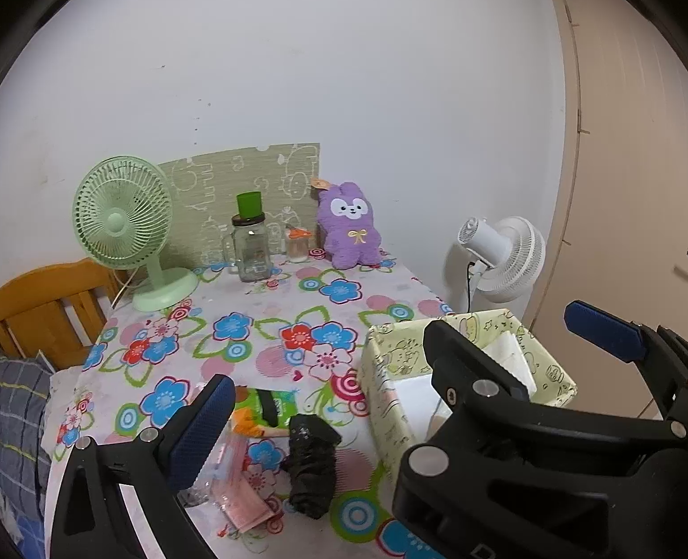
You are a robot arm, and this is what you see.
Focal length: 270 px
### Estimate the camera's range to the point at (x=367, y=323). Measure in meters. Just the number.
0.445

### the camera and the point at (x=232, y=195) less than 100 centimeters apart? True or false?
True.

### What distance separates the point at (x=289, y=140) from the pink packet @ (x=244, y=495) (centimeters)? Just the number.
67.1

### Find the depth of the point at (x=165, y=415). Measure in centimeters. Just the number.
26.5

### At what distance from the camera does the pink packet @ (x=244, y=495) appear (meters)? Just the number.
0.186

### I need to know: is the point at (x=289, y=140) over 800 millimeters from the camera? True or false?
False.

